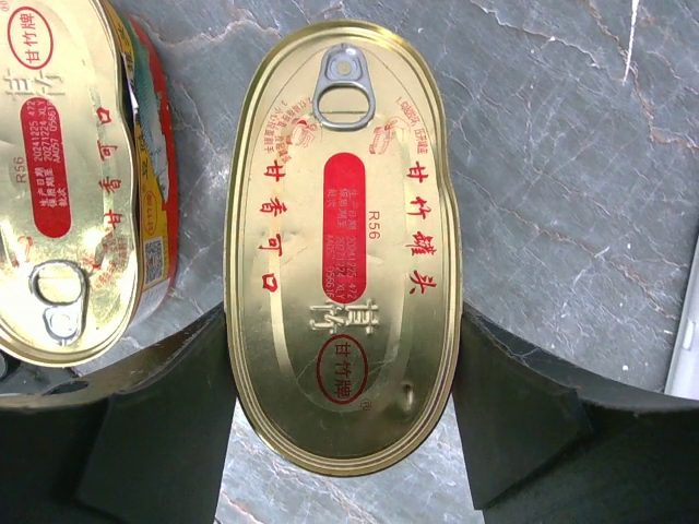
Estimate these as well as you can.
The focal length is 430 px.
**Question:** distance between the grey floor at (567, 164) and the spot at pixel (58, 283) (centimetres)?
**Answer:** about 22.2cm

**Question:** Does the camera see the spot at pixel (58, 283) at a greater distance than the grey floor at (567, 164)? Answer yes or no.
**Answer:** no

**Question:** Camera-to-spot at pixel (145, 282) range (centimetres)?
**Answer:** about 16.5cm

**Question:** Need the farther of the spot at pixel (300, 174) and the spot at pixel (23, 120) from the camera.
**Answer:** the spot at pixel (23, 120)

